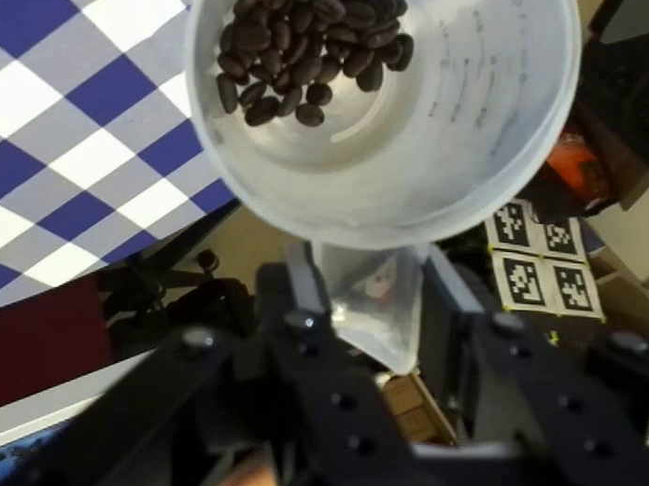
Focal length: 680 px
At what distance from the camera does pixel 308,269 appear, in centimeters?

Close to 15.5 cm.

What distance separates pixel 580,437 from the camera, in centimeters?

I'd say 9.8 cm.

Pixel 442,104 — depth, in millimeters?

That's 178 mm.

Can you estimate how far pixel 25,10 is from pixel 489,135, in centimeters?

I get 23.9 cm.

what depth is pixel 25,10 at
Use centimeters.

Approximately 30.2 cm.

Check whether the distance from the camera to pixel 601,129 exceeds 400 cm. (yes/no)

no

